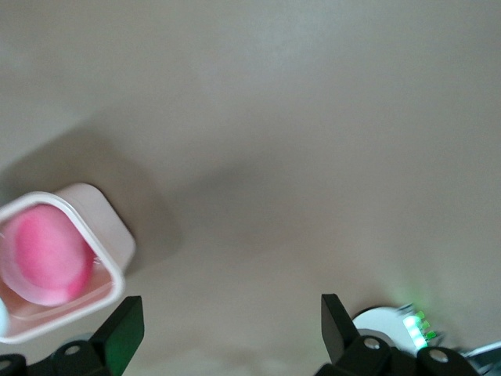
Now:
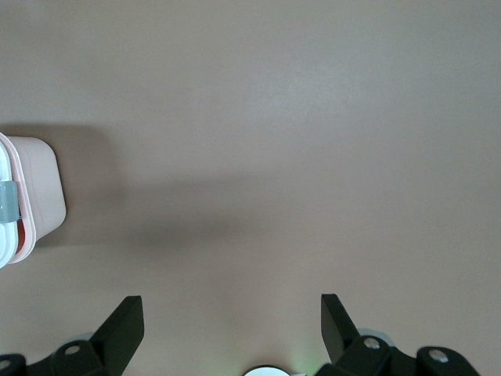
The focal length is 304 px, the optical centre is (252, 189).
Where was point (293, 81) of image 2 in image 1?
[299, 19]
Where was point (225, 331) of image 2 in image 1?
[318, 291]
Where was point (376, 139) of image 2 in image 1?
[411, 45]
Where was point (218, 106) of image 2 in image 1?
[231, 81]
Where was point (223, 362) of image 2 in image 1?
hidden
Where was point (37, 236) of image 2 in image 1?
[122, 270]
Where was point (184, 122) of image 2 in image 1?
[204, 111]
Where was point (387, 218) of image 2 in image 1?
[450, 126]
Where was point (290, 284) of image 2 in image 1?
[367, 227]
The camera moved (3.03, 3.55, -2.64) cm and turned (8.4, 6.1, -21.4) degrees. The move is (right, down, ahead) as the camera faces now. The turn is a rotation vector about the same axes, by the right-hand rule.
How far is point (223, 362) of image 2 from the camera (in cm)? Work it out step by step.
In image 1: hidden, so can't triangulate
Depth by eye ≈ 72.1 cm
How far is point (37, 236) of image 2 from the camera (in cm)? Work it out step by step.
In image 1: (122, 270)
Lens distortion: small
Corrected for the turn = (122, 270) rotated by (-8.4, -6.1, 21.4) degrees = (44, 259)
Shift in y = 259 - 236 = 23 px
Pixels from centre = 259 - 189 = 70 px
Depth = (focal length · move down - pixels from centre · move ahead) / shift = (304 · 3.55 - 70 · (-2.64)) / 23 = (1079.2 - (-184.8)) / 23 = 1264 / 23 = 55.0 cm
